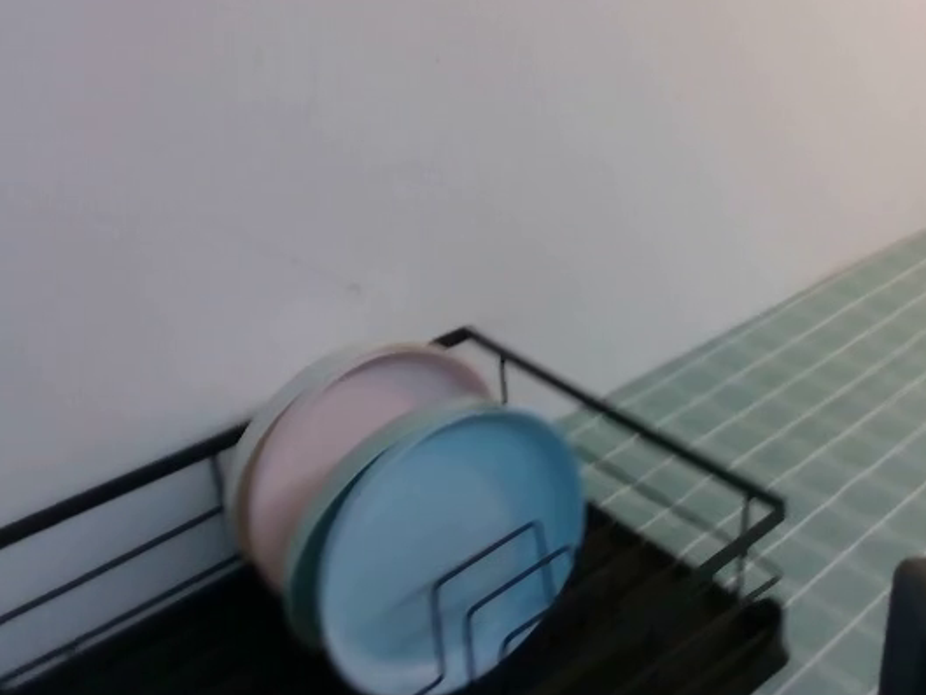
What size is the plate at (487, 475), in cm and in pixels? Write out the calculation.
Real size: about 17.5 cm
Edges: (335, 664), (561, 437)
Apparent size = sqrt((561 - 335)^2 + (664 - 437)^2) = 320 px
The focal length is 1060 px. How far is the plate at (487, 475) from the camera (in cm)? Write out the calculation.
Depth = focal length * real size / apparent size = 1060 * 17.5 / 320 = 58.0 cm
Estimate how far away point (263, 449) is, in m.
0.60
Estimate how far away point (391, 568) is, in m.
0.58
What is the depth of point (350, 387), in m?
0.64
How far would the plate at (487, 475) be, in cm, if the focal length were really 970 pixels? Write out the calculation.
Depth = focal length * real size / apparent size = 970 * 17.5 / 320 = 53.0 cm
